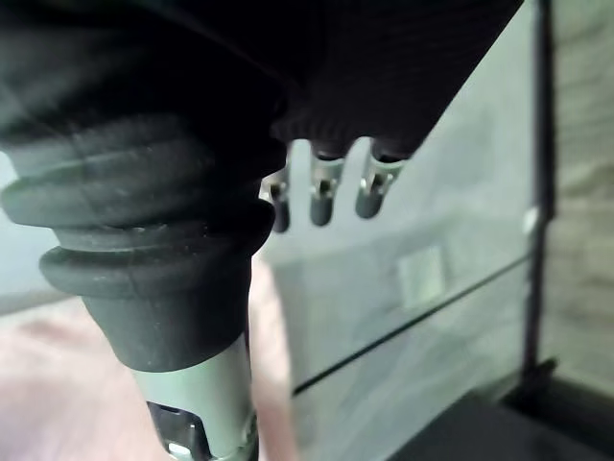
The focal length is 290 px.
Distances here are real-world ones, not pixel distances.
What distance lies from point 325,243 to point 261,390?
0.209m

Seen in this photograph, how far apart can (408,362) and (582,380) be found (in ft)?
1.462

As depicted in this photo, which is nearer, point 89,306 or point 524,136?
point 89,306

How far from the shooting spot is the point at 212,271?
6.0 centimetres

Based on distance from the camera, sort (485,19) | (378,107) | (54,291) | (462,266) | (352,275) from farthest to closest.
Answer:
1. (462,266)
2. (352,275)
3. (54,291)
4. (378,107)
5. (485,19)

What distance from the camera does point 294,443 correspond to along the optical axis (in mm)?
425

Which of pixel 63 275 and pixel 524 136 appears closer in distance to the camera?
pixel 63 275

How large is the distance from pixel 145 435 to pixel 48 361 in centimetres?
12.6

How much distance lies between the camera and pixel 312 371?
42.2 cm

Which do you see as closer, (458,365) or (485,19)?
(485,19)

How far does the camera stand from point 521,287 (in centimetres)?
68.1

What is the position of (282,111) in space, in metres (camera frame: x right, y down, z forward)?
(-0.003, -0.029, 0.065)

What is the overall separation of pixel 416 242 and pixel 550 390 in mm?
502

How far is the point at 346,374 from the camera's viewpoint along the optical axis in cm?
45.8

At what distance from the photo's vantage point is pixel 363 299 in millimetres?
447

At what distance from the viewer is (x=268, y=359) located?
0.377m

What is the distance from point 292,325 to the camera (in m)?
0.391

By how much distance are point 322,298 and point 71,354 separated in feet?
0.933

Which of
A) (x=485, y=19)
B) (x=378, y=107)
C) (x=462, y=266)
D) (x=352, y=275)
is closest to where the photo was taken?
(x=485, y=19)

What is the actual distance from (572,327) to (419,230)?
46.2cm

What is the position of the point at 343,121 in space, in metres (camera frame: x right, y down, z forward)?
(0.013, -0.034, 0.082)

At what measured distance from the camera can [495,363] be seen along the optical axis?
0.694 metres

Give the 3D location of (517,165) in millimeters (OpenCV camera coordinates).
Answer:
(449, -158, 587)
